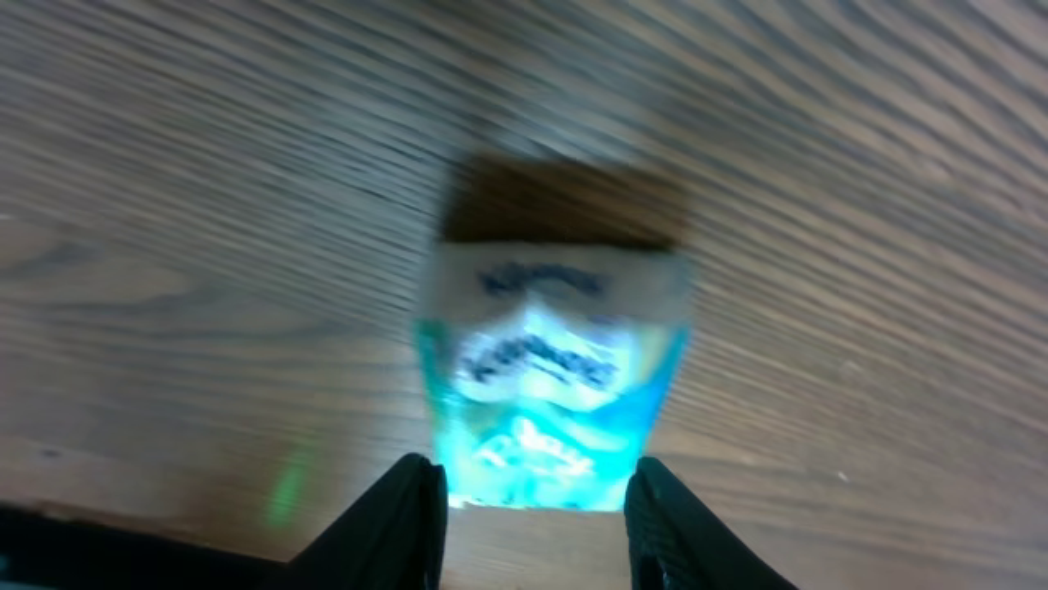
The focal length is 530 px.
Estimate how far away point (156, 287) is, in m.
0.132
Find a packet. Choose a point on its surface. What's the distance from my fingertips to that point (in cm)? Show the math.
Where the fingertips would meet: pixel (520, 484), depth ≈ 9.5 cm
Packet: pixel (551, 328), depth ≈ 9.2 cm
Ahead = object depth − fingertip depth = 9.2 − 9.5 = -0.3 cm
Right of the fingertips ≈ 0.5 cm
Down from the fingertips ≈ -2.8 cm
Straight-line distance = √(ahead² + right² + down²) = √((-0.3)² + 0.5² + (-2.8)²) = 2.9 cm
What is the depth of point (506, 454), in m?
0.112
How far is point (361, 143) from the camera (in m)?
0.100
